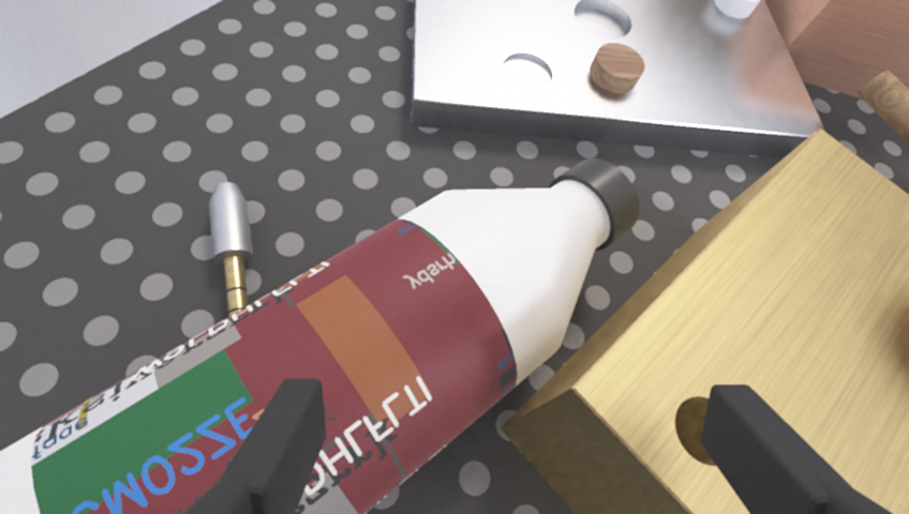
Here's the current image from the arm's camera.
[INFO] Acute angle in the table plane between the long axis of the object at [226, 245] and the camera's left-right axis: 74°
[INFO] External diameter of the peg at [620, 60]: 0.9 inches
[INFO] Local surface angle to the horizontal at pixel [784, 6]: 90°
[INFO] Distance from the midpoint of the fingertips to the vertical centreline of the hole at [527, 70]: 6.4 inches
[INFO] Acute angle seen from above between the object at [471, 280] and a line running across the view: 39°
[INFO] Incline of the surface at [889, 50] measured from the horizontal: 90°
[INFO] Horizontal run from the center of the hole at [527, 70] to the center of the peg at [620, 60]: 1.6 inches
